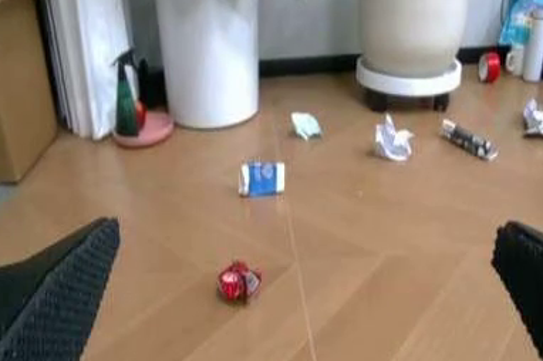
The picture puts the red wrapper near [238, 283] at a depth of 913 mm.
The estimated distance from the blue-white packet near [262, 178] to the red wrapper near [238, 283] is 389 mm.
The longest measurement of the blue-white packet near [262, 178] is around 120 mm.
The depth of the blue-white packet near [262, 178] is 1253 mm.
